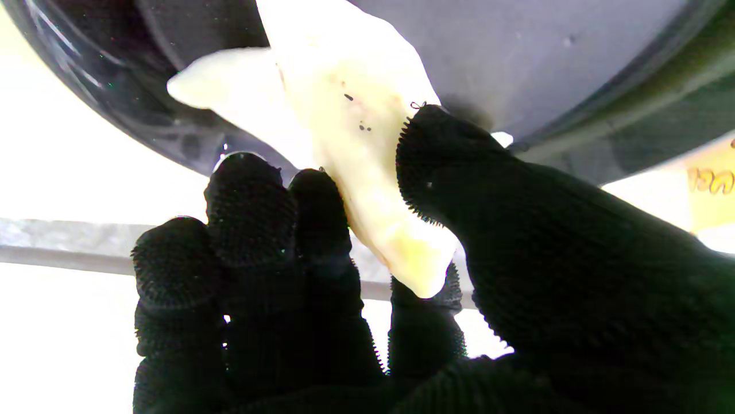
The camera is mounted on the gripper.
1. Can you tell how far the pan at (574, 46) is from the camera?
113 millimetres
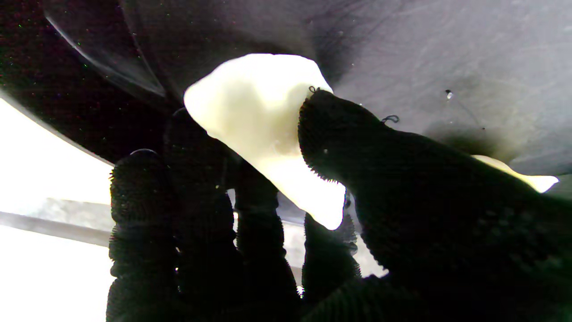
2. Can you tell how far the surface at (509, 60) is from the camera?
65 millimetres
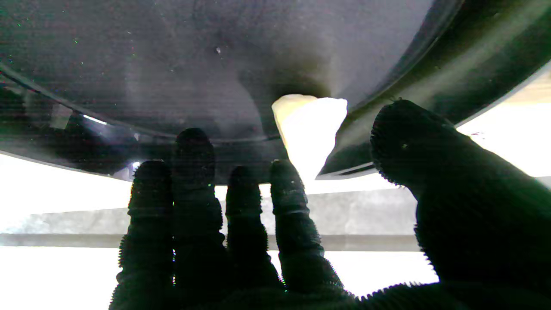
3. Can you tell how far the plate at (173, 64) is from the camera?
106 millimetres
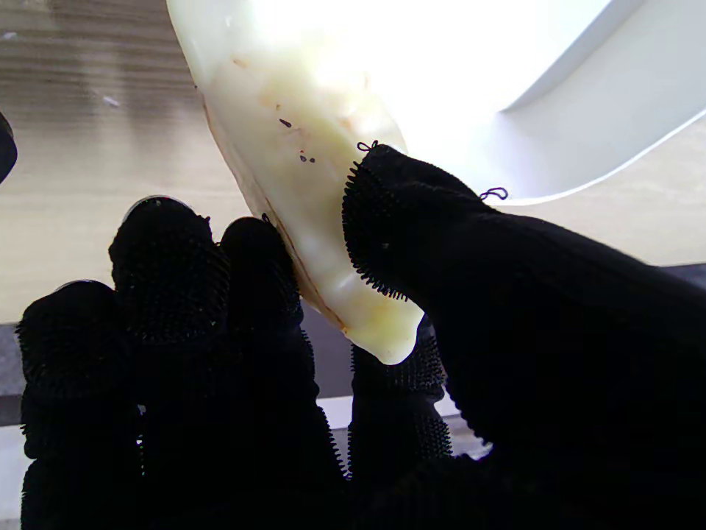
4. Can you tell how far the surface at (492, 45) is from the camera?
168 millimetres
